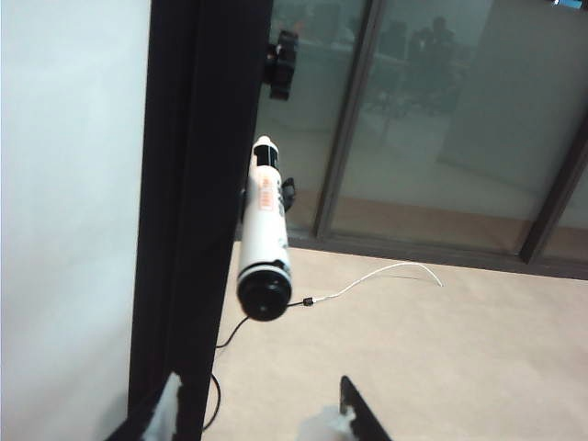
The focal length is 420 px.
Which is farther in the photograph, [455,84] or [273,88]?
[455,84]

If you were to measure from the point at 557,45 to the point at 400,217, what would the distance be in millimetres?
883

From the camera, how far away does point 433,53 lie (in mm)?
1556

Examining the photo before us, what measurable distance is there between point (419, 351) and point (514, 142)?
3.159ft

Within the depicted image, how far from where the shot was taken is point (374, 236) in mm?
1912

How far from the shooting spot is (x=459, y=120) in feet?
5.54

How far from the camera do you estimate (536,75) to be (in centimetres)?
162.8

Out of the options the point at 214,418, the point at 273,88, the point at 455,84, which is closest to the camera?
the point at 273,88

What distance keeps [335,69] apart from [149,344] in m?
1.52

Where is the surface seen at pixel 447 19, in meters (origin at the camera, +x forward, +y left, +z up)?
(1.503, -0.532, 0.714)

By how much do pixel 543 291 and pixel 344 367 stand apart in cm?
122.5

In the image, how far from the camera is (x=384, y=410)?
1.20 metres

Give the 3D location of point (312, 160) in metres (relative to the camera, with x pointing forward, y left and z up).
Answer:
(1.723, -0.056, 0.243)

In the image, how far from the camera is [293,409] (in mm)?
1131

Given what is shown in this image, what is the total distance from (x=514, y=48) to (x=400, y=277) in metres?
1.00

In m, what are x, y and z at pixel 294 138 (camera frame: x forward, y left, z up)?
(1.674, 0.019, 0.325)

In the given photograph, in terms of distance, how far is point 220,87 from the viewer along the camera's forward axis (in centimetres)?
13.2

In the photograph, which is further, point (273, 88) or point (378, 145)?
point (378, 145)

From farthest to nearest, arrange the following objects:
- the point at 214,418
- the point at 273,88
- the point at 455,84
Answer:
the point at 455,84
the point at 214,418
the point at 273,88

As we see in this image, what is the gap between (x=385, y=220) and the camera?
187.9cm

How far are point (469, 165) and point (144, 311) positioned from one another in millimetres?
1813

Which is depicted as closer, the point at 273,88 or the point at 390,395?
the point at 273,88

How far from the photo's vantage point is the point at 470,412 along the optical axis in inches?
49.45
